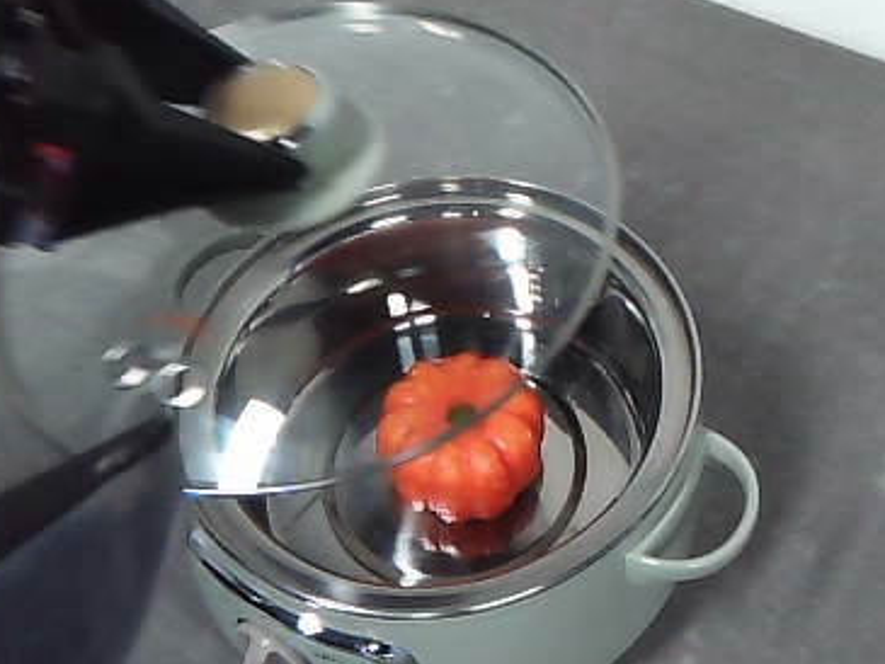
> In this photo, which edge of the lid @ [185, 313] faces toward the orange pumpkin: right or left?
Right.
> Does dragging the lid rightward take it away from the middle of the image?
No.
